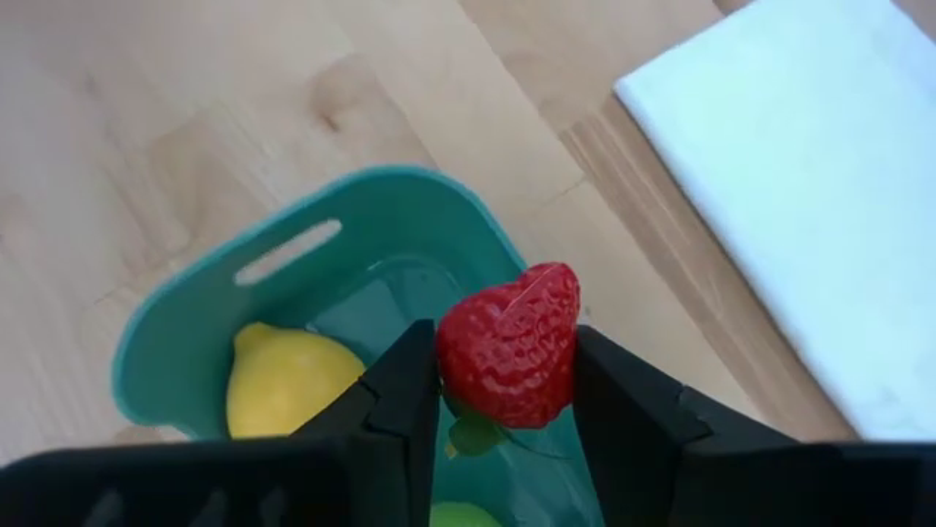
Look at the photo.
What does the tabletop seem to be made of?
Light-colored wood
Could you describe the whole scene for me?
A black gripper holds a shiny red strawberry above a teal container with a slot-shaped handle hole. A yellow lemon and part of something green are inside the container. It all sits on a light wooden surface, with a flat white item off to the upper right.
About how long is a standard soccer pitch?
A standard soccer pitch is about 105 meters long.
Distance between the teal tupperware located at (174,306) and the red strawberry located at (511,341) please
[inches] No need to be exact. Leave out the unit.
3
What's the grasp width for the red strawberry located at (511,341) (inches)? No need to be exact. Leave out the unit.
1
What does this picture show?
A black two-fingered gripper is holding a red strawberry over a teal bin that has a yellow lemon in it.
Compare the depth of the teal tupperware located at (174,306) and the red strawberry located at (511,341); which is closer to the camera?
red strawberry
